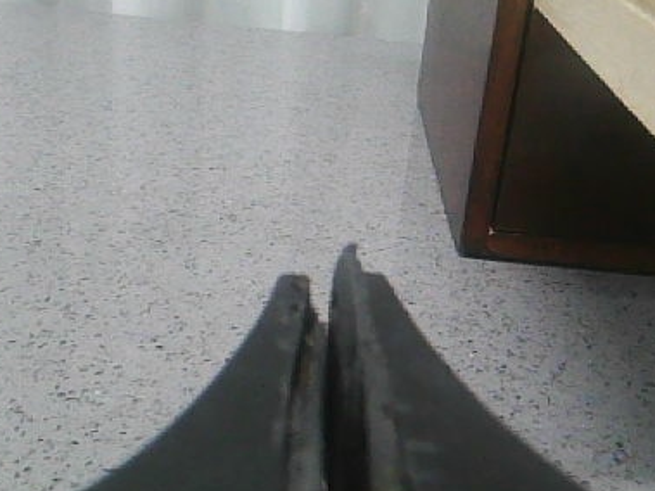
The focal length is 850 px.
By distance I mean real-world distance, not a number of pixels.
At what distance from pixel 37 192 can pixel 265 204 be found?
0.109m

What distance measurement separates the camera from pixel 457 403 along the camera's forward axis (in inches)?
3.40

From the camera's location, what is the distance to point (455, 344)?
1.043ft

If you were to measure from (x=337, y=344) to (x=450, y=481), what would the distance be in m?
0.048

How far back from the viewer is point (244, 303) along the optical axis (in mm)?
332

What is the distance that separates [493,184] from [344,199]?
3.56 inches

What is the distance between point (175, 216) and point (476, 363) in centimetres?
16.2

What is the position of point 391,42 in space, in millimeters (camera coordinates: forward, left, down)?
(785, -61, -191)

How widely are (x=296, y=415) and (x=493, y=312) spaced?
26.4cm

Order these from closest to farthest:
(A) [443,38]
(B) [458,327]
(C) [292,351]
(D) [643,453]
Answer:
1. (C) [292,351]
2. (D) [643,453]
3. (B) [458,327]
4. (A) [443,38]

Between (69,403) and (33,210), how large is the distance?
0.487 ft

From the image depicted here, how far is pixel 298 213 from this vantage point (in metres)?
0.412

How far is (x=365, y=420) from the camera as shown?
89 millimetres

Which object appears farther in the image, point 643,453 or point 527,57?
point 527,57

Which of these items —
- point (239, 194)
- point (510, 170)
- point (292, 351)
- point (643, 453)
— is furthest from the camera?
point (239, 194)

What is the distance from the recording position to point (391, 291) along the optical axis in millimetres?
117

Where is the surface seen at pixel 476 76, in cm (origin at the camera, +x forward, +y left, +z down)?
(36.9, -6.6, -7.4)

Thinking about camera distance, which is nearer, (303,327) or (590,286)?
(303,327)

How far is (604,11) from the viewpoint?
0.834 ft

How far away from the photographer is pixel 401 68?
69.7cm

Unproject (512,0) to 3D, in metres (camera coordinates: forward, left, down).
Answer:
(0.332, -0.075, -0.098)

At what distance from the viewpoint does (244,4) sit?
2.562ft

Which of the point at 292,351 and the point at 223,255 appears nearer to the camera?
the point at 292,351
